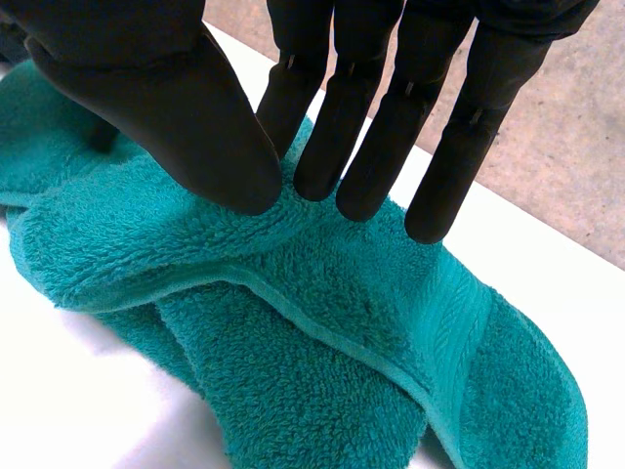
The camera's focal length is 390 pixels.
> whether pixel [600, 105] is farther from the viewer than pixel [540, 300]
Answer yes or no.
Yes
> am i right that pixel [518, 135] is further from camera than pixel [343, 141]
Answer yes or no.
Yes
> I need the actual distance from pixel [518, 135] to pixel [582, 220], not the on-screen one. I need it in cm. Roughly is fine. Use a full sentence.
The actual distance between pixel [518, 135] and pixel [582, 220] is close to 15 centimeters.
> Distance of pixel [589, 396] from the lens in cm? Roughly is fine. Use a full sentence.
The camera depth at pixel [589, 396] is 27 centimeters.
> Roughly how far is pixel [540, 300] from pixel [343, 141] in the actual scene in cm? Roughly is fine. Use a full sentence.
The direct distance between pixel [540, 300] and pixel [343, 141] works out to 31 centimeters.
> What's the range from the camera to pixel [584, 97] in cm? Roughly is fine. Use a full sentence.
Pixel [584, 97] appears at a camera distance of 51 centimeters.
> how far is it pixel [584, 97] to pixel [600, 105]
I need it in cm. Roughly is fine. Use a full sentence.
In the real scene, pixel [584, 97] and pixel [600, 105] are separated by 2 centimeters, point to point.
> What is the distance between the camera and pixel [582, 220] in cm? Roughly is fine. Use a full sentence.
In camera coordinates, pixel [582, 220] has a depth of 55 centimeters.
